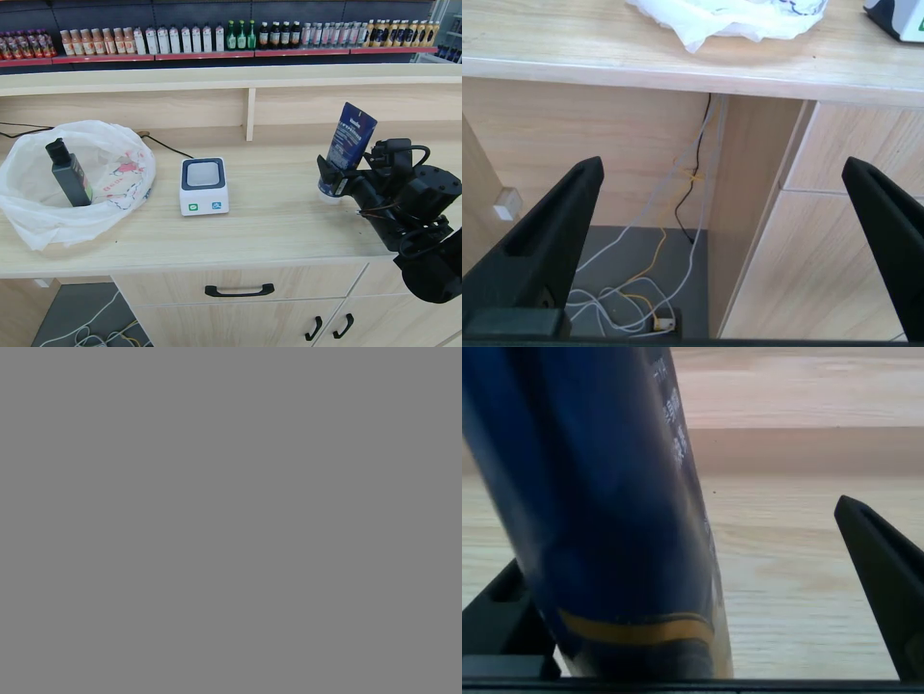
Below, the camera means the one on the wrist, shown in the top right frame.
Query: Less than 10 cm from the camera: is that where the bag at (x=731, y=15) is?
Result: No.
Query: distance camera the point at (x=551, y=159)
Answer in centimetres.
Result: About 100.4 cm.
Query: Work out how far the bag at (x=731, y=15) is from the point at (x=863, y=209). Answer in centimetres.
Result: About 24.6 cm.
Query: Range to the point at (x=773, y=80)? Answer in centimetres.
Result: About 31.2 cm.
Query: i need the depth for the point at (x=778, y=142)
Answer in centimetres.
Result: About 41.0 cm.
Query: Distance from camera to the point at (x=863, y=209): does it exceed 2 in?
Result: Yes.
